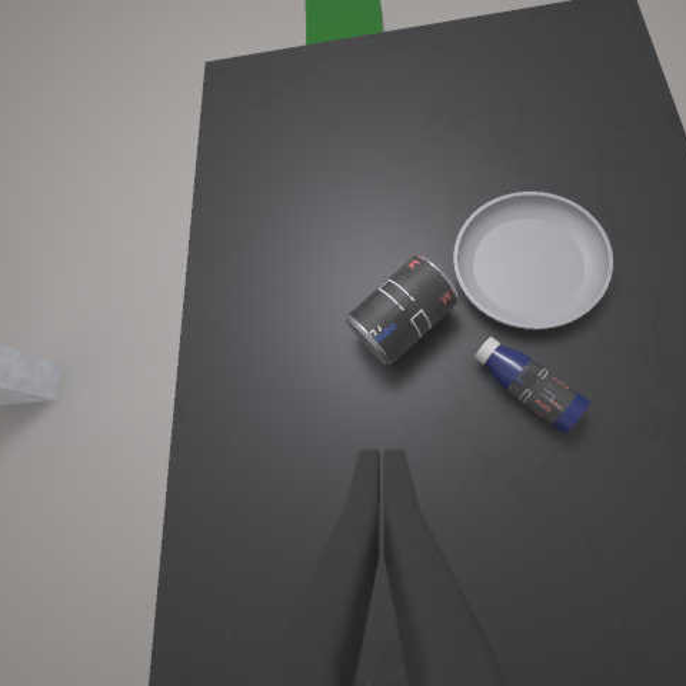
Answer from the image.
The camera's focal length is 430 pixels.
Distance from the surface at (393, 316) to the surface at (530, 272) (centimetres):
19.1
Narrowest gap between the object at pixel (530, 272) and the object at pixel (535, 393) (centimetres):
2.1
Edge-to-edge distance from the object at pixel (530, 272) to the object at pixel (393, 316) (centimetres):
1.4
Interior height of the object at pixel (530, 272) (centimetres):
2.1
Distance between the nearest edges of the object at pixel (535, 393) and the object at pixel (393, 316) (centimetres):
5.3
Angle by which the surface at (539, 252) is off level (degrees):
0
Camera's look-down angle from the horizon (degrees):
68
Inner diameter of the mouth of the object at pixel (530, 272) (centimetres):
17.1
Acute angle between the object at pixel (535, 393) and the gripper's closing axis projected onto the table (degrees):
42
